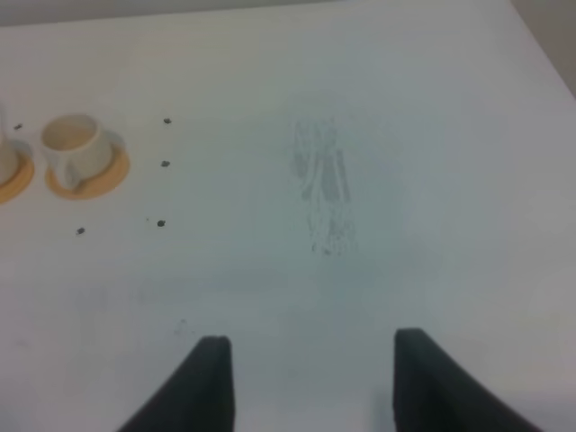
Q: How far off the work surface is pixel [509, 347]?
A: Measured up from the work surface, pixel [509, 347] is at 0.0 centimeters.
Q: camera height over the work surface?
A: The lens's height over the work surface is 34.8 centimeters.
